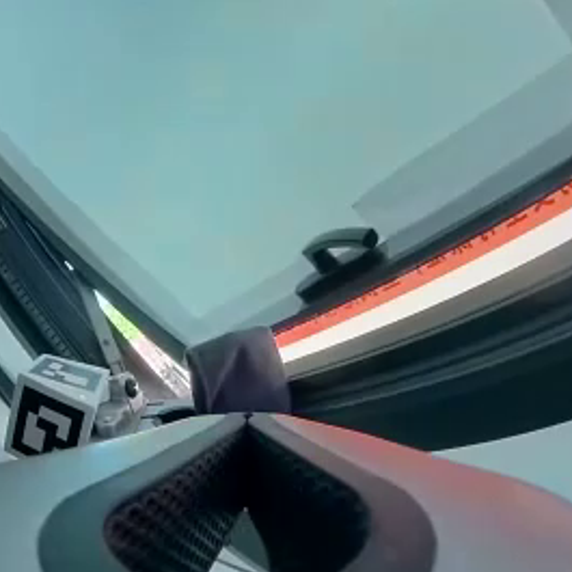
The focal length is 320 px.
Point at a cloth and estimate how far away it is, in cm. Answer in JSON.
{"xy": [240, 372], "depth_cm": 25.2}
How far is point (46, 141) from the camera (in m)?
0.481
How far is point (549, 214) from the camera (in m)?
0.227
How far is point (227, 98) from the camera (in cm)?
33.3
